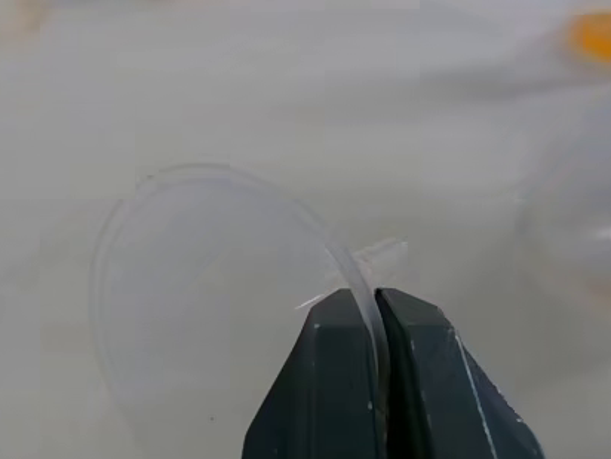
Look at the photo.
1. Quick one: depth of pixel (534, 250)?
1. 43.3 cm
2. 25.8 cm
2.
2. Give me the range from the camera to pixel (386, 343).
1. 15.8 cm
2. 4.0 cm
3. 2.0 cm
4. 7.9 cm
4.
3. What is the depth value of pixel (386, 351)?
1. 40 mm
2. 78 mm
2.
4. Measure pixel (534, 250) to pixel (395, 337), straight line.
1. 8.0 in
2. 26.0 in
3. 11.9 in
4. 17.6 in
1.
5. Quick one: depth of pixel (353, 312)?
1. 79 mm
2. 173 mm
1.
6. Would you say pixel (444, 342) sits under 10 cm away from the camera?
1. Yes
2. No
1.
